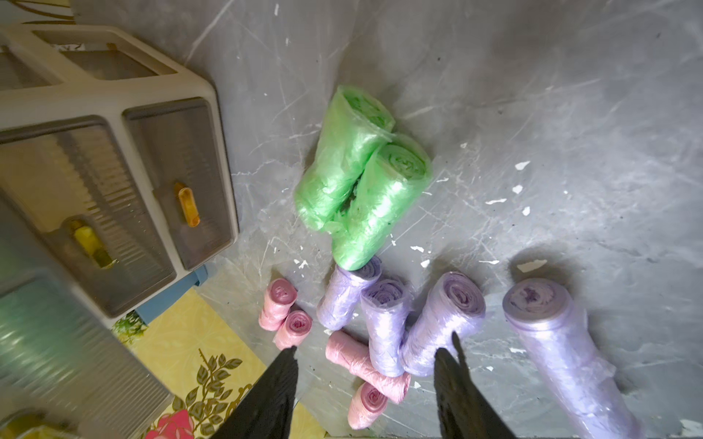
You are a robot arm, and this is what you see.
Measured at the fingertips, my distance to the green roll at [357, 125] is four inches.
